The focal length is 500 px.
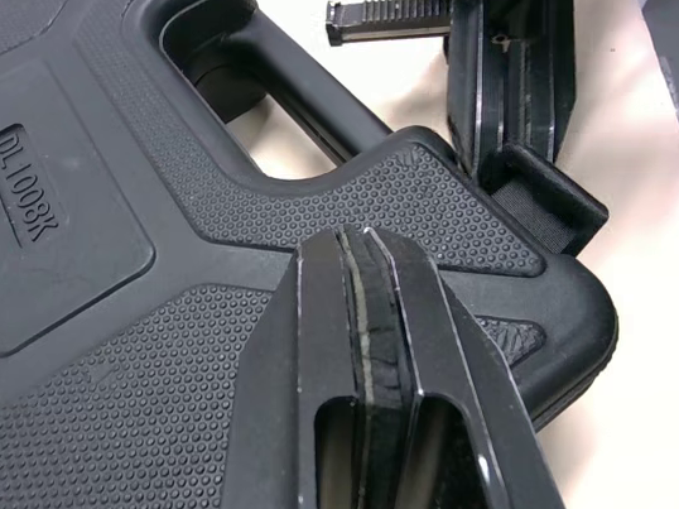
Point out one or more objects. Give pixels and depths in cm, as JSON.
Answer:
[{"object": "tool case", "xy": [116, 313], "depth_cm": 10.9}, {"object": "recessed rectangular panel", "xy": [47, 217], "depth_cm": 12.5}]

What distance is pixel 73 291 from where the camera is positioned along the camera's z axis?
114mm

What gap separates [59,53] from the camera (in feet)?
0.515

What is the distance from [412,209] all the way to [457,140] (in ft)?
0.160

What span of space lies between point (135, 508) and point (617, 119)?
19.7 centimetres

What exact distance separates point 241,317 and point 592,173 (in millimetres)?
136

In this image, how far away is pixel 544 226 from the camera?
127 mm

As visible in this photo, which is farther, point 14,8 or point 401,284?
point 14,8

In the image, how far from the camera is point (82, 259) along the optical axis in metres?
0.118

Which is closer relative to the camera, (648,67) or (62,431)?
(62,431)

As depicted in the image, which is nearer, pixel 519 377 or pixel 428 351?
pixel 428 351

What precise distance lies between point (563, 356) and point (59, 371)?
0.103m

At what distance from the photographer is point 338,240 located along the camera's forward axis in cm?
9.2

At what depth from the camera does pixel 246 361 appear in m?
0.062

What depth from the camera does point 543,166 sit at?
0.129 meters

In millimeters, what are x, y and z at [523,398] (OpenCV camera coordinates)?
(34, 27, 91)

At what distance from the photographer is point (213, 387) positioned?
3.88 inches

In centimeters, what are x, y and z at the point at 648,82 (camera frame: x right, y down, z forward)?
(11.9, -6.6, 19.5)
